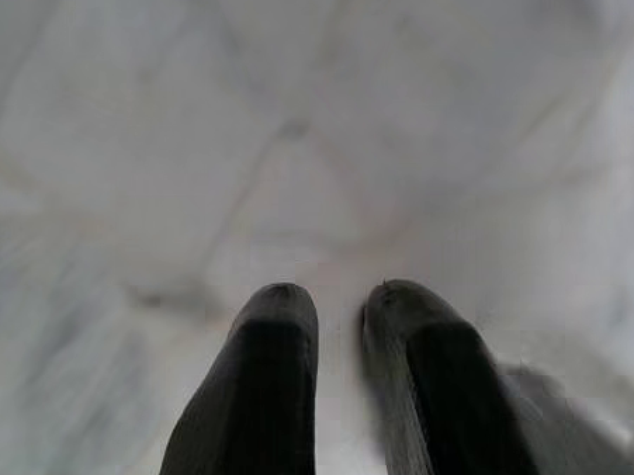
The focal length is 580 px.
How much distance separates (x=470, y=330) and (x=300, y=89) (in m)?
0.638

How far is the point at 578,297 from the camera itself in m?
0.656

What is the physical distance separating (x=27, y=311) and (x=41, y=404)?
0.112m

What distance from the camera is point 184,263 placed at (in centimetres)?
66.5

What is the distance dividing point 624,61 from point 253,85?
439 mm

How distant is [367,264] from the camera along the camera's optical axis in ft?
2.165

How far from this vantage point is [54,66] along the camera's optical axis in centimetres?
81.0

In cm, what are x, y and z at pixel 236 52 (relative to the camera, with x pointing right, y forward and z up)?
(-9.7, 70.2, 22.5)

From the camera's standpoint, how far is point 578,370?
648 mm

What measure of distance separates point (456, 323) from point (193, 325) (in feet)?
2.006

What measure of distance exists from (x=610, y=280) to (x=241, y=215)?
1.420ft

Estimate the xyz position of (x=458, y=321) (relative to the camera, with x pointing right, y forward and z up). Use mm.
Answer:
(20, 79, -12)

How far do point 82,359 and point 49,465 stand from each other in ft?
0.446

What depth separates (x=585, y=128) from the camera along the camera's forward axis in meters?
0.677

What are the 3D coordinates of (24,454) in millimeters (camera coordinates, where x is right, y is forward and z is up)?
(-352, 662, -262)

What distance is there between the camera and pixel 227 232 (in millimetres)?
666

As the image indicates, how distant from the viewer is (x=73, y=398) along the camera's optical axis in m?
0.656

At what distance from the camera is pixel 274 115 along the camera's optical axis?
0.680 metres
